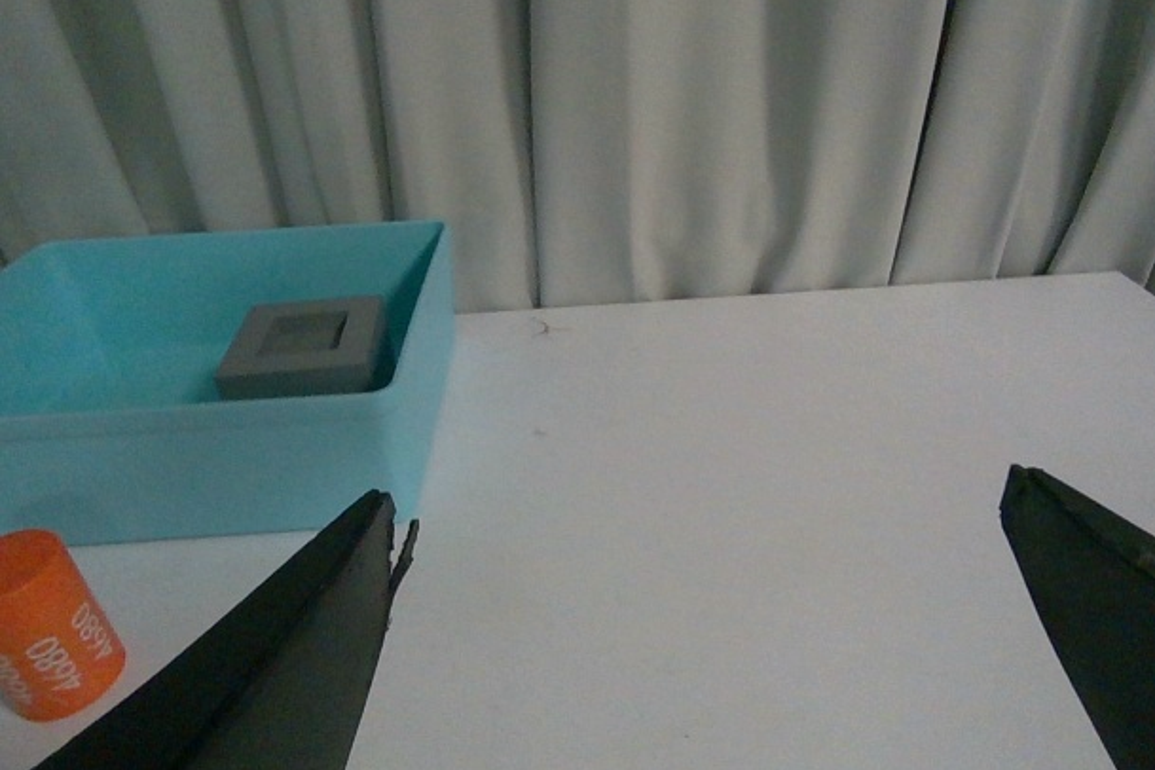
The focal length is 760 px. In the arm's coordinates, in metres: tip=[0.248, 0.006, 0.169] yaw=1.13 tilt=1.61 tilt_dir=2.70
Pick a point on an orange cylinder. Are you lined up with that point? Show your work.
Orange cylinder: at (61, 649)
Spot straight below the gripper: below the image
Error right in the image ~ -0.264 m
Error up in the image ~ 0.154 m
Image right, in the arm's axes = (cos(yaw), sin(yaw)) = (cos(1.13), sin(1.13)) = (0.427, 0.904)
Image up, in the arm's axes = (-sin(yaw), cos(yaw)) = (-0.904, 0.427)
Move = error right * image right + error up * image up = -0.264 * (0.427, 0.904) + 0.154 * (-0.904, 0.427) = (-0.252, -0.173) m
Goal = tip + move = (0.248, 0.006) + (-0.252, -0.173) = (-0.004, -0.167) m
Length of the move = sqrt((-0.252)**2 + (-0.173)**2) = 0.306 m
Lined up (within 0.02 m)? 0.306 >= 0.02, so no
